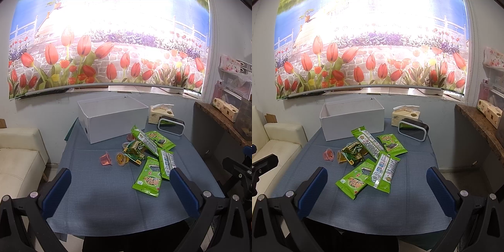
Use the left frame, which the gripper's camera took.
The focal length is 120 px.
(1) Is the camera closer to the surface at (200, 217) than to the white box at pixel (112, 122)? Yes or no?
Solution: Yes.
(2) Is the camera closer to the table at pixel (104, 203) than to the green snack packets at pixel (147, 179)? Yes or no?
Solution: Yes.
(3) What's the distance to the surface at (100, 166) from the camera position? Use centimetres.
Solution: The camera is 37.5 cm from the surface at (100, 166).
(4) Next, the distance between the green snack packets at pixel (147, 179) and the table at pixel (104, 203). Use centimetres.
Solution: They're about 14.7 cm apart.
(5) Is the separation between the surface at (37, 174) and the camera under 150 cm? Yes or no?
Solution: Yes.
